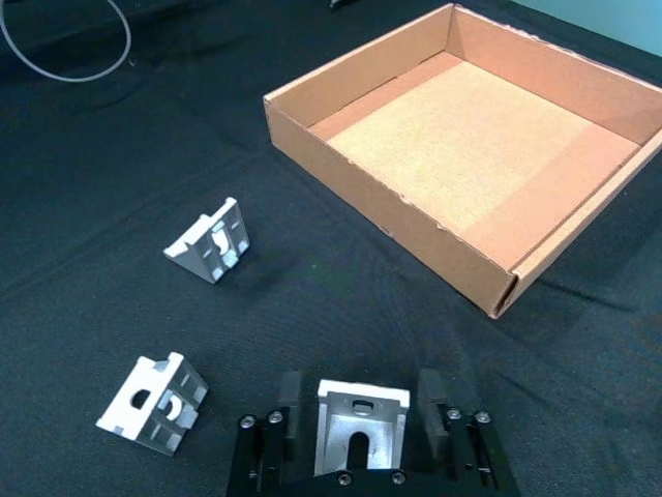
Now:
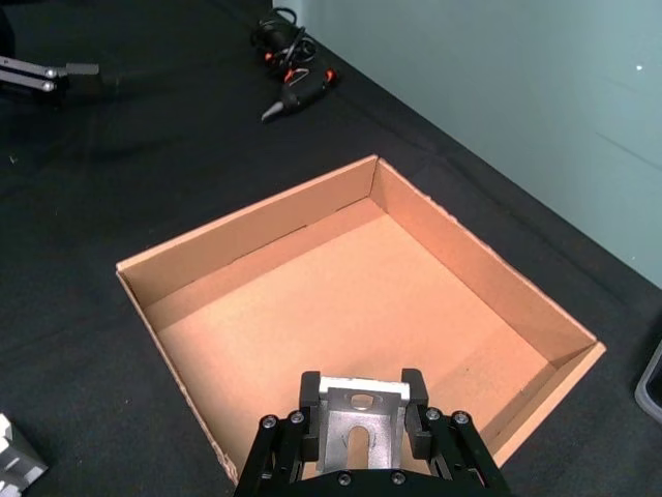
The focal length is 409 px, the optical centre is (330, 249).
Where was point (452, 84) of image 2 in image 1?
out of view
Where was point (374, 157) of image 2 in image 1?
[450, 5]
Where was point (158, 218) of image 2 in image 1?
[268, 88]
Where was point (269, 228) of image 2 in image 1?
[370, 74]
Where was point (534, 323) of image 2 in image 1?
[622, 112]
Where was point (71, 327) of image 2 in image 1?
[228, 164]
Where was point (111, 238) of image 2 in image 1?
[235, 105]
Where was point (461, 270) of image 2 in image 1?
[545, 88]
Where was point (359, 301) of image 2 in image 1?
[460, 122]
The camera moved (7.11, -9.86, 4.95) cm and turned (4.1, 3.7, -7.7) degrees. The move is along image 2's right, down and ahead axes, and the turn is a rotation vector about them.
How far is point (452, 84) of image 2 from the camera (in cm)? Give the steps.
In image 1: out of view, so can't triangulate
Estimated depth ≈ 71.5 cm
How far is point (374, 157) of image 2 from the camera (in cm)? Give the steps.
In image 1: (450, 5)
Lens distortion: small
Corrected for the turn = (450, 5) rotated by (-4.1, -3.7, 7.7) degrees = (446, 62)
Shift in y = 62 − 157 = -95 px
Pixels from centre = 62 − 249 = -187 px
Depth = (focal length × move down − pixels from centre × move ahead) / shift = (409 × (-9.86) − (-187) × 4.95) / (-95) = (-4032.74 − (-925.65)) / (-95) = -3107.09 / (-95) = 32.7 cm
